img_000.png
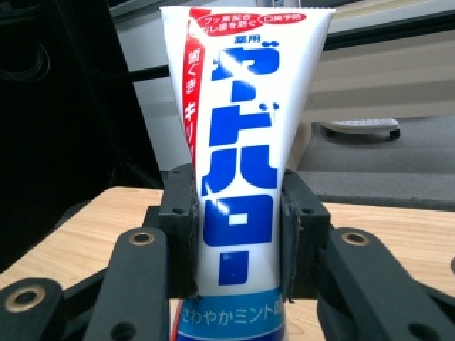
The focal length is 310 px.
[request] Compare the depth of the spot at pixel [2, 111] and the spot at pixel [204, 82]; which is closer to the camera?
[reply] The spot at pixel [204, 82].
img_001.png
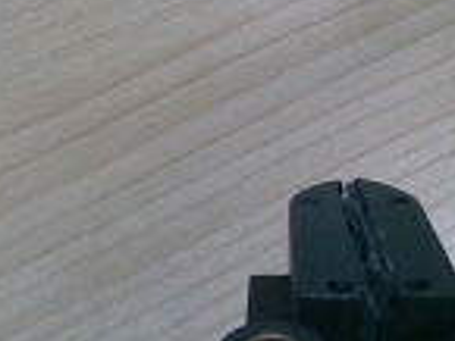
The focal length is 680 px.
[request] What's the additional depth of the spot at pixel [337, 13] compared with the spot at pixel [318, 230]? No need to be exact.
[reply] 10 centimeters.
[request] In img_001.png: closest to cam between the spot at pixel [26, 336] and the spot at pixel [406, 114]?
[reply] The spot at pixel [26, 336].
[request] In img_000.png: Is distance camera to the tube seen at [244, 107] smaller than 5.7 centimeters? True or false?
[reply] False.
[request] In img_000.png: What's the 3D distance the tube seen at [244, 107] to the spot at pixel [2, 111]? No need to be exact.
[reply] 132 centimeters.
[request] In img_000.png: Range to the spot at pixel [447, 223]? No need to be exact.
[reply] 34 centimeters.
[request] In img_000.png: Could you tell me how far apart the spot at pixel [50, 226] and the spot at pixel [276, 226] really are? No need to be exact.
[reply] 143 centimeters.
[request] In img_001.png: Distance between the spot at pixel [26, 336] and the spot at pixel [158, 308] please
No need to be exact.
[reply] 3 centimeters.
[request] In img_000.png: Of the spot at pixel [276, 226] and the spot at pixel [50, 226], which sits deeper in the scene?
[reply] The spot at pixel [50, 226].
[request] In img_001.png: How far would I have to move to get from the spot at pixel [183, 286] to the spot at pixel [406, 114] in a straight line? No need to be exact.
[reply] 7 centimeters.
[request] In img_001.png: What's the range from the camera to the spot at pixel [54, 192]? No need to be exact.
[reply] 17 centimeters.
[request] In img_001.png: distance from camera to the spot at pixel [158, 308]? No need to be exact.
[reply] 15 centimeters.
